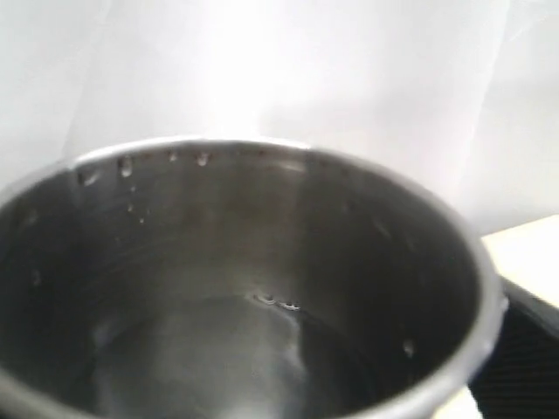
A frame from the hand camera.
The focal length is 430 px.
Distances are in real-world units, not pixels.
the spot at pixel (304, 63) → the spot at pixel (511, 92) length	6.7 inches
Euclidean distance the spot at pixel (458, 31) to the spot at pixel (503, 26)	1.5 inches
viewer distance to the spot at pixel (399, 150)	10.8 inches
